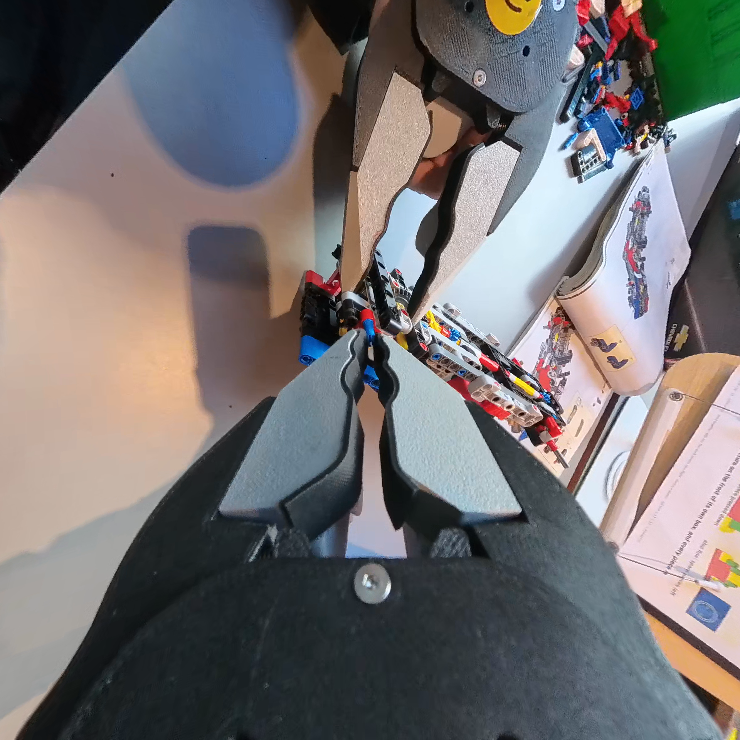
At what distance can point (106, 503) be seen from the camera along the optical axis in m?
0.19

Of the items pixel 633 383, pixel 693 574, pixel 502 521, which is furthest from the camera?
pixel 633 383

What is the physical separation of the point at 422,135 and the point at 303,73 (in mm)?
133

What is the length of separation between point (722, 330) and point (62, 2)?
74.9cm

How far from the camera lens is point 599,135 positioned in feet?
1.13

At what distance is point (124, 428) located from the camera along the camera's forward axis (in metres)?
0.19

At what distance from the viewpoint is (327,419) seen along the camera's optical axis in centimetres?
8.8

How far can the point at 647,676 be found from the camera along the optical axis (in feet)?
0.14

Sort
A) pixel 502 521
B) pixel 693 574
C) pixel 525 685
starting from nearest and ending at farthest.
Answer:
1. pixel 525 685
2. pixel 502 521
3. pixel 693 574

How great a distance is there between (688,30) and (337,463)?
0.59 meters

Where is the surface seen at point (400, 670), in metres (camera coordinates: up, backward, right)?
(-0.040, -0.041, 0.004)

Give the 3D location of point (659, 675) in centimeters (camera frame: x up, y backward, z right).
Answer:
(-4.3, -4.4, 4.1)

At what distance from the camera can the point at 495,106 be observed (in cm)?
14.2

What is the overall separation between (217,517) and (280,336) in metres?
0.17

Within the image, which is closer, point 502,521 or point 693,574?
point 502,521

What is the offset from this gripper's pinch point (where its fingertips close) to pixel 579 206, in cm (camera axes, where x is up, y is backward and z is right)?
(17.2, -20.2, 23.9)

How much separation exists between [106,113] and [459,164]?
19.1cm

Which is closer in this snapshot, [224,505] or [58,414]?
[224,505]

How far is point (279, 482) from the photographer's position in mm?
70

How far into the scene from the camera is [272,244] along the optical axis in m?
0.21

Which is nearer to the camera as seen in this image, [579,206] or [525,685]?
[525,685]

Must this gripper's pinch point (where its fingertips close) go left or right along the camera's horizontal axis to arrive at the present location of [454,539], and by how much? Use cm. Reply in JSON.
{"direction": "right", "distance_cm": 1.7}

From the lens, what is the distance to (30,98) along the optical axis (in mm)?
193

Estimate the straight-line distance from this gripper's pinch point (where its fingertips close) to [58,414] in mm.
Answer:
182

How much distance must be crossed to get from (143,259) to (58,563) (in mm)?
188

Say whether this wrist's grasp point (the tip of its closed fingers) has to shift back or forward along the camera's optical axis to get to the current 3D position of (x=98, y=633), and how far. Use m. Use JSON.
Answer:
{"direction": "back", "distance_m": 0.106}

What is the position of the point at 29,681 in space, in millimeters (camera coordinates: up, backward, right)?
(-187, -186, -205)
